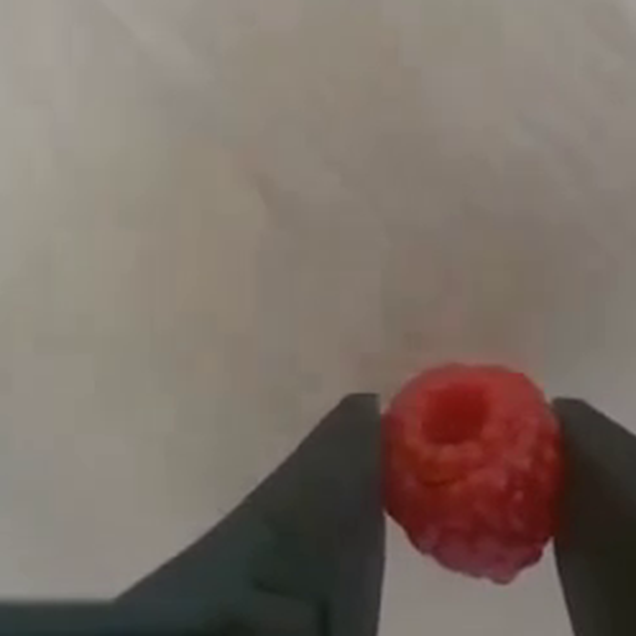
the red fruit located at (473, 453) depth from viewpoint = 9.0 centimetres.
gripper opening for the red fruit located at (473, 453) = 1.9 centimetres.
